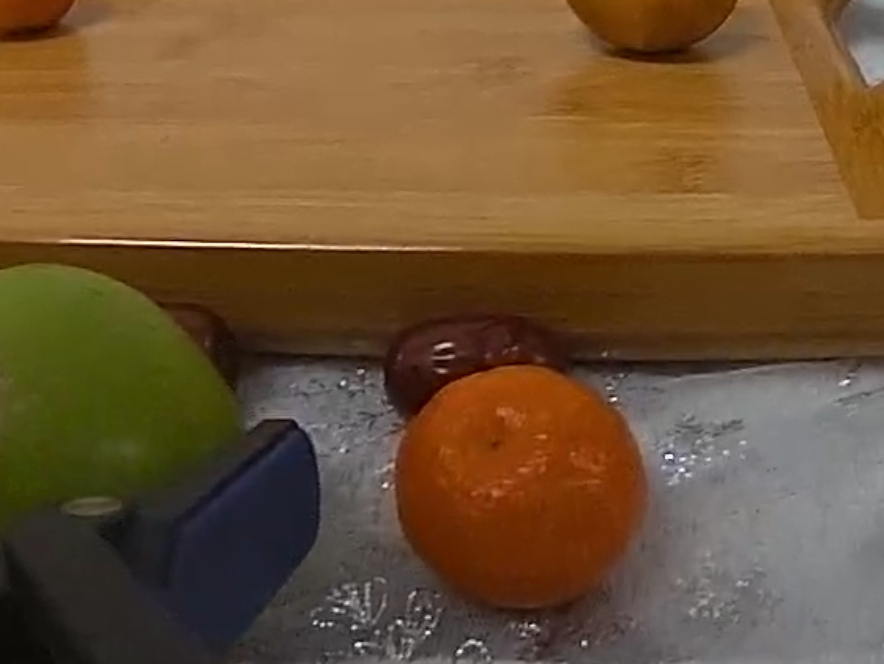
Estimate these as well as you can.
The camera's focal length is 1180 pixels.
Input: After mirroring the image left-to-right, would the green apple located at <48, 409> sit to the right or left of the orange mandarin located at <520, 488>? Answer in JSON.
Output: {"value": "right"}
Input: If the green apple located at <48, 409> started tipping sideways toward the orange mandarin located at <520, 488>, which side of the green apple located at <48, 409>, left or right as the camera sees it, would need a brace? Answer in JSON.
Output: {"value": "right"}
